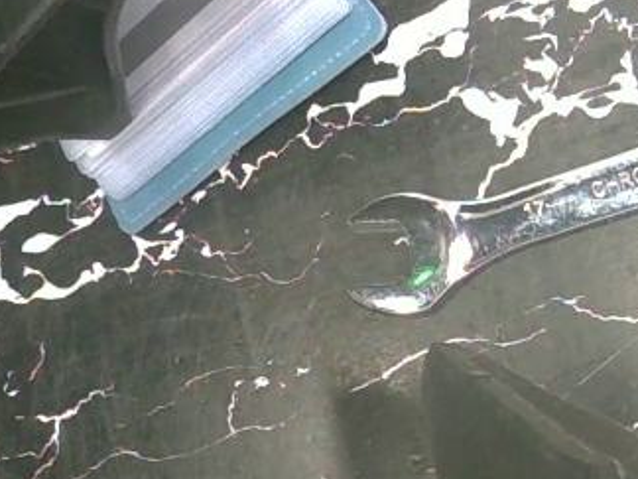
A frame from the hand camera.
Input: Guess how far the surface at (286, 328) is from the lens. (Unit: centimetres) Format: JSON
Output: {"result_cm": 25.3}
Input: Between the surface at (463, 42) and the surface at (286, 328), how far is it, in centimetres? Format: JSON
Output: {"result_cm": 9.6}
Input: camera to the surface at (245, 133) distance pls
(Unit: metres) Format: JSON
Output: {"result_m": 0.259}
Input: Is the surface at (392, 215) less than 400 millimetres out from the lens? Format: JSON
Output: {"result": true}
